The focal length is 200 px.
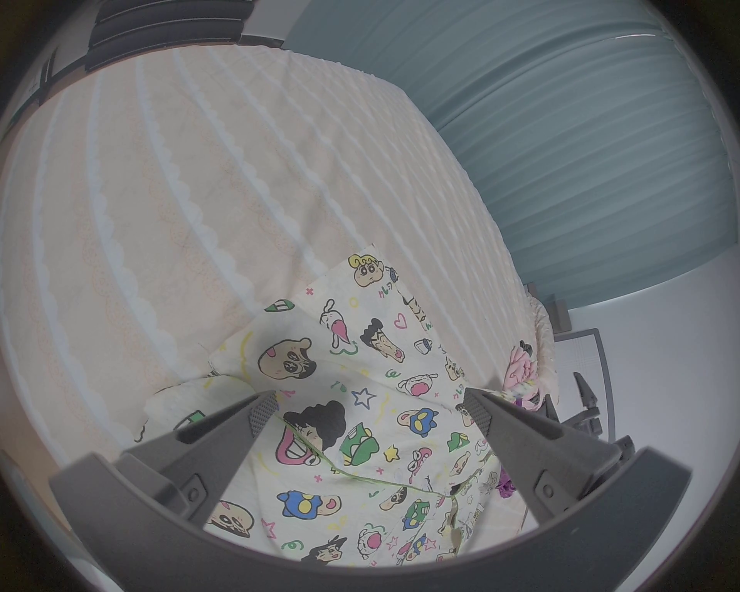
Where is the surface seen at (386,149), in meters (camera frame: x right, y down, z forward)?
(0.039, -0.328, 0.387)

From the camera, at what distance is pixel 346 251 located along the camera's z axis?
23.7 centimetres

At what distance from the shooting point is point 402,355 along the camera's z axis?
24.8 cm

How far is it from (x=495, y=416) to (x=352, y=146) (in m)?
0.41

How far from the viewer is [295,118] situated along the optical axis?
0.24m

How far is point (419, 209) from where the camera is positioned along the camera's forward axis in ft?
1.29

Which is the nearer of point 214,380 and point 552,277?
point 214,380

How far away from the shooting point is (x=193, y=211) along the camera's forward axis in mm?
136

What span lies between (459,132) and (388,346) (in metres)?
1.43

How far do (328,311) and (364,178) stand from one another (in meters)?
0.24

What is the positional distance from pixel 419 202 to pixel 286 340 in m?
0.39

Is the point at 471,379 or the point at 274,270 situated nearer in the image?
the point at 274,270

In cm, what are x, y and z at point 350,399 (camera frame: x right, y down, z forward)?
(-1.8, 10.1, 18.1)

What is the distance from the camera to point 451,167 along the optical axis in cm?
71.0

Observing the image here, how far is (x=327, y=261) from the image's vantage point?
0.22 m

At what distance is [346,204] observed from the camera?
26.0cm

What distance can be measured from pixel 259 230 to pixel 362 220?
14.3cm

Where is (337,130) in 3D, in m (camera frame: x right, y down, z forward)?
(-0.059, -0.302, 0.297)

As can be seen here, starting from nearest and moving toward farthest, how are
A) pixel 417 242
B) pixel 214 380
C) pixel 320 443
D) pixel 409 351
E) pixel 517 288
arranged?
pixel 214 380 < pixel 320 443 < pixel 409 351 < pixel 417 242 < pixel 517 288

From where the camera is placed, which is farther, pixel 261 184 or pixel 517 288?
pixel 517 288

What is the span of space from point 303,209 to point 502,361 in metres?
0.62

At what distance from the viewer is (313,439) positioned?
144 mm

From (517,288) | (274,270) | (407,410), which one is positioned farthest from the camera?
(517,288)
